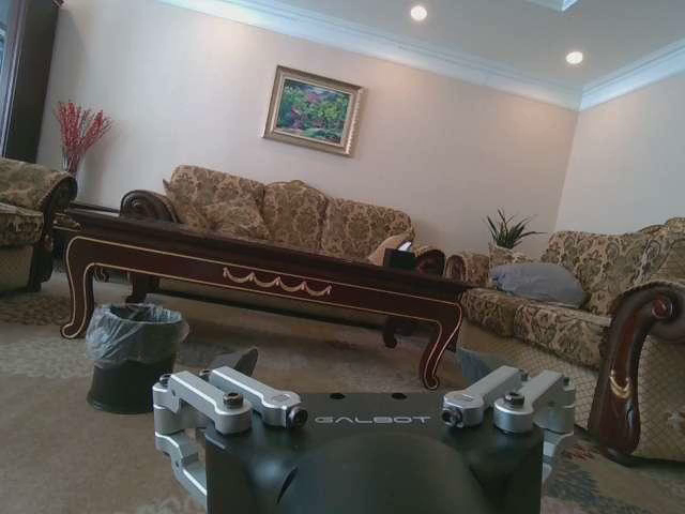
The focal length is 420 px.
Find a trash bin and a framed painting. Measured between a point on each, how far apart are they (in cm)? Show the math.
Trash bin: pixel (134, 339), depth: about 113.2 cm
Framed painting: pixel (313, 107), depth: about 375.7 cm
Gap in the image plane: about 161.5 cm
Depth gap = 375.7 - 113.2 = 262.5 cm
Total distance = sqrt(gap in the image plane^2 + depth gap^2) = sqrt(161.5^2 + 262.5^2) = 308.2 cm
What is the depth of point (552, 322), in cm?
181.2
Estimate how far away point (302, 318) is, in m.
2.968
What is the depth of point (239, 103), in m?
3.677
